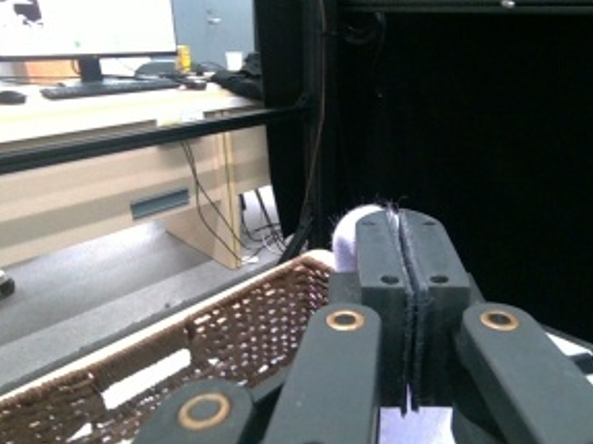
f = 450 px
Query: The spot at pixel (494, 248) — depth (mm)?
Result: About 1324mm.
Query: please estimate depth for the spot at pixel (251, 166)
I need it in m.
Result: Roughly 1.907m from the viewpoint.
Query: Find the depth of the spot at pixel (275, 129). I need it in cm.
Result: That's 166.2cm.
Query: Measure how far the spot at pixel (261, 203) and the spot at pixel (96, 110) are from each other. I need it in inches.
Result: ~33.4in
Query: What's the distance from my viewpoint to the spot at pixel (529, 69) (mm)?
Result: Looks like 1101mm.
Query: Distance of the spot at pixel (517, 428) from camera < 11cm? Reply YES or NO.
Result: YES
